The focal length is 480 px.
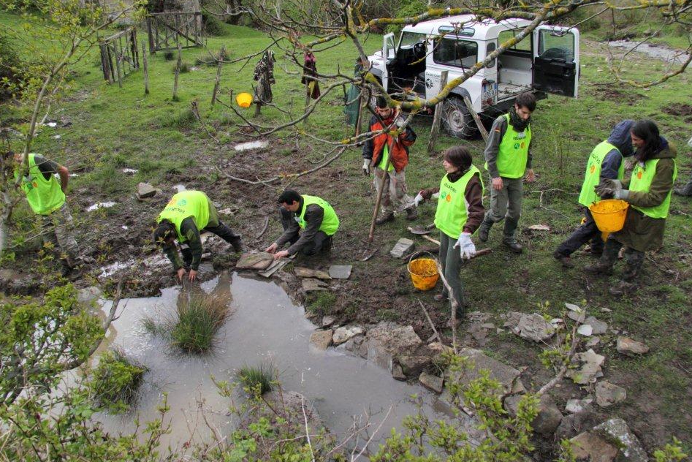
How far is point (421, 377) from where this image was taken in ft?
13.8

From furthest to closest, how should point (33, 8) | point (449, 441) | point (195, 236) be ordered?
point (33, 8), point (195, 236), point (449, 441)

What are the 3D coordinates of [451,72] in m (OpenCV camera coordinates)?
(1.88, -2.83, 8.55)

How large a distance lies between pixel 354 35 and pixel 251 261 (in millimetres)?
3447

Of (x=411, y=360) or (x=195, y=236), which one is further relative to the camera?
(x=195, y=236)

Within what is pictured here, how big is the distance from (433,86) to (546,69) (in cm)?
199

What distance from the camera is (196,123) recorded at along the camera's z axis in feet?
34.5

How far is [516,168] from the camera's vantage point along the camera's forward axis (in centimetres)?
511

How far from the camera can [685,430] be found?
11.2ft

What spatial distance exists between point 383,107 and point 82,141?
6.88 metres

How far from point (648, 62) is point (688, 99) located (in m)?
4.07

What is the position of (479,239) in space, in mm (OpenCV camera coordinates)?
(1627, 102, 5815)

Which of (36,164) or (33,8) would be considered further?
(33,8)

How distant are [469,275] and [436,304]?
1.97ft

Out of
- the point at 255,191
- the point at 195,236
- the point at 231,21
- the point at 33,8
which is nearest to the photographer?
the point at 195,236

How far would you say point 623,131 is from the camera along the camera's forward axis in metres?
4.78

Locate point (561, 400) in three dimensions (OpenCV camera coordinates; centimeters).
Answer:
(171, 134, 378)

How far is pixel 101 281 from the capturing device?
5609 mm

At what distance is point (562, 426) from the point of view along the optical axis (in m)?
3.55

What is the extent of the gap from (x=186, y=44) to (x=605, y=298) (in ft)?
57.4

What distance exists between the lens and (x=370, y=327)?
189 inches

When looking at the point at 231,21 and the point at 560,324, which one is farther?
the point at 231,21

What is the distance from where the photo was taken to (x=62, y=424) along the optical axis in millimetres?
2553
